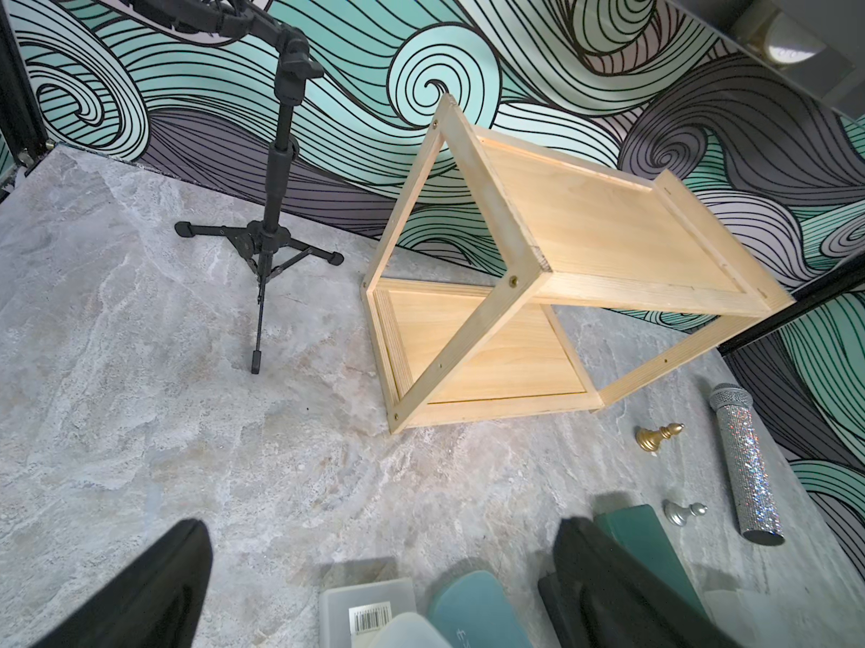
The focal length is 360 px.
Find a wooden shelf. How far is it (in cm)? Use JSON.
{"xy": [572, 251], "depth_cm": 26.2}
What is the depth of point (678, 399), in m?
0.582
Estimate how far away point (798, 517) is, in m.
0.532
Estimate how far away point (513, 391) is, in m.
0.433
